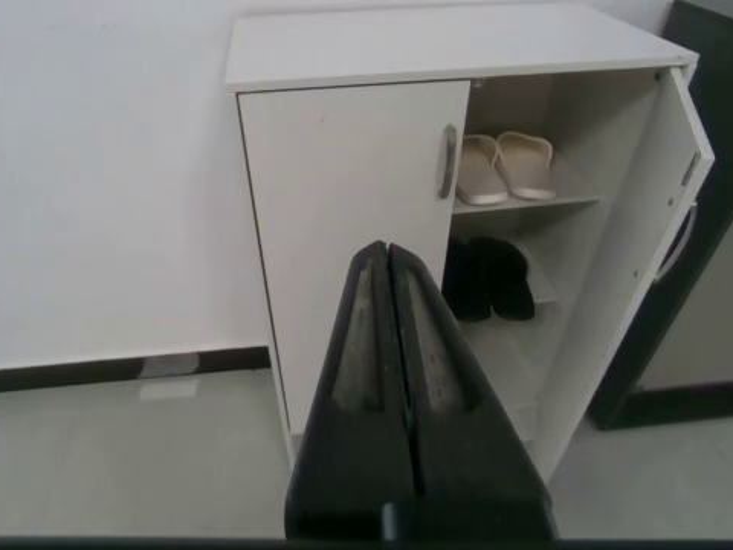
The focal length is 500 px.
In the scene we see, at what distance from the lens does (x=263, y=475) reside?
92.2 cm

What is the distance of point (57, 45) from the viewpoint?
0.65 metres

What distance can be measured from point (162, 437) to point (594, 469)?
84.7cm

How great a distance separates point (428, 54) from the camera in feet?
1.78

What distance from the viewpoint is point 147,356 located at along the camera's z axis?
3.401 feet

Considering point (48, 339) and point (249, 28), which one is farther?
point (48, 339)

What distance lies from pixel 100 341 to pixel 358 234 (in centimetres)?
68.2

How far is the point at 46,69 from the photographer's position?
2.176 feet

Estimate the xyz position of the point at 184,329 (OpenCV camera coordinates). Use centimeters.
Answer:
(-37.7, 11.2, 101.0)

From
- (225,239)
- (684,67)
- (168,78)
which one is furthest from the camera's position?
(225,239)

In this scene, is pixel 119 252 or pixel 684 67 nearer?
pixel 684 67

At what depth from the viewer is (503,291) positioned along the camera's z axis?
32.07 inches

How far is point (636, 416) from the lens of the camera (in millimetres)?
998

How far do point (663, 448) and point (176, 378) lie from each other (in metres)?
1.02

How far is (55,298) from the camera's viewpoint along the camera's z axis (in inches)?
35.75

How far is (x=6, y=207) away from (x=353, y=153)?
0.61m

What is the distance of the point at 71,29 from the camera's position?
2.097ft

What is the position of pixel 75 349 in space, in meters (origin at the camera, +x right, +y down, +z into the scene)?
(-0.599, 0.153, 0.993)

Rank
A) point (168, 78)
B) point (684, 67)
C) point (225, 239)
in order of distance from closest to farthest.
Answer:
point (684, 67), point (168, 78), point (225, 239)

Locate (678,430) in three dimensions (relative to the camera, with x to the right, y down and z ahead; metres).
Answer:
(0.640, 0.319, 1.033)

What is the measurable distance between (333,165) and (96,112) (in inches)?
16.11

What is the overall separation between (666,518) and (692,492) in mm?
85

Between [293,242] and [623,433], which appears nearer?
[293,242]
